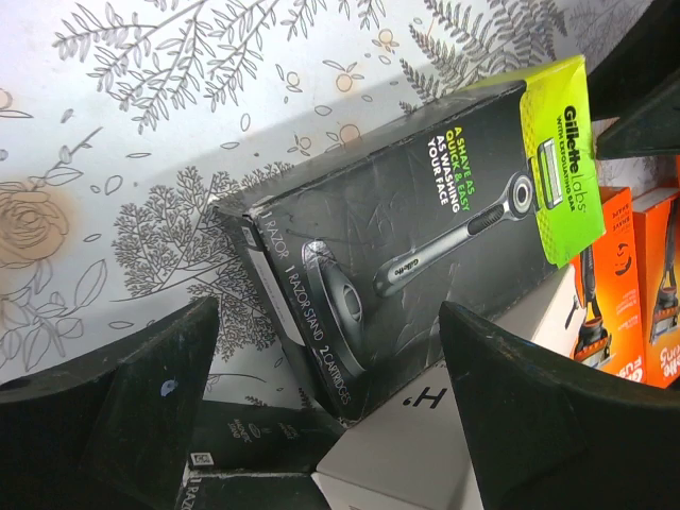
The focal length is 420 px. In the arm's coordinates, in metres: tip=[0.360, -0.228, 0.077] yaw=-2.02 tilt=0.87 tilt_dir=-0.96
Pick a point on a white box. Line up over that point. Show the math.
White box: pixel (402, 459)
Where the gripper would land: (324, 307)
Gap right in the image ~ 0.013 m
Gap up in the image ~ -0.048 m
Image right, in the arm's axes = (cos(yaw), sin(yaw)) = (cos(-2.02), sin(-2.02)) = (-0.434, -0.901)
Image up, in the arm's axes = (-sin(yaw), cos(yaw)) = (0.901, -0.434)
Move = gap right * image right + gap up * image up = 0.013 * (-0.434, -0.901) + (-0.048) * (0.901, -0.434) = (-0.049, 0.009) m
Target = tip + move = (0.360, -0.228) + (-0.049, 0.009) = (0.311, -0.219) m
Length of the move = sqrt((-0.049)**2 + 0.009**2) = 0.050 m
Already lined up (within 0.02 m)? 0.050 >= 0.02, so no
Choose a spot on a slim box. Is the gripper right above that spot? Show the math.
Slim box: pixel (461, 202)
Where the gripper would land: (324, 307)
Gap right in the image ~ 0.065 m
Gap up in the image ~ 0.037 m
Image right, in the arm's axes = (cos(yaw), sin(yaw)) = (cos(-2.02), sin(-2.02)) = (-0.434, -0.901)
Image up, in the arm's axes = (-sin(yaw), cos(yaw)) = (0.901, -0.434)
Move = gap right * image right + gap up * image up = 0.065 * (-0.434, -0.901) + 0.037 * (0.901, -0.434) = (0.005, -0.075) m
Target = tip + move = (0.360, -0.228) + (0.005, -0.075) = (0.365, -0.303) m
Length of the move = sqrt(0.005**2 + (-0.075)**2) = 0.075 m
Lined up (within 0.02 m)? 0.075 >= 0.02, so no
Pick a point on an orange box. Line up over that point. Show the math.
Orange box: pixel (655, 209)
Where the gripper would land: (324, 307)
Gap right in the image ~ 0.296 m
Gap up in the image ~ 0.031 m
Image right, in the arm's axes = (cos(yaw), sin(yaw)) = (cos(-2.02), sin(-2.02)) = (-0.434, -0.901)
Image up, in the arm's axes = (-sin(yaw), cos(yaw)) = (0.901, -0.434)
Move = gap right * image right + gap up * image up = 0.296 * (-0.434, -0.901) + 0.031 * (0.901, -0.434) = (-0.101, -0.280) m
Target = tip + move = (0.360, -0.228) + (-0.101, -0.280) = (0.259, -0.508) m
Length of the move = sqrt((-0.101)**2 + (-0.280)**2) = 0.298 m
Already lined up (within 0.02 m)? 0.298 >= 0.02, so no
